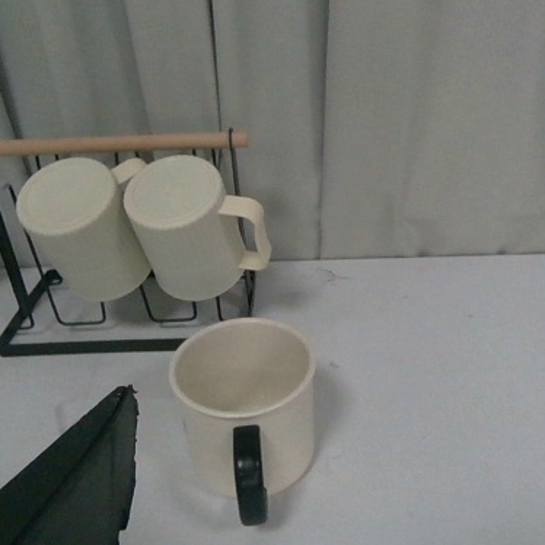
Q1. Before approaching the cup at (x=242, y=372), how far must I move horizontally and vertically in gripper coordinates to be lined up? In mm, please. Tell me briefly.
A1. Shift 56 mm left and 227 mm down.

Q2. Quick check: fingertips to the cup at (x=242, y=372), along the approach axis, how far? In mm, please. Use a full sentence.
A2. Moving straight along its axis, the tool tip reaches the level of the cup at (x=242, y=372) after 264 mm.

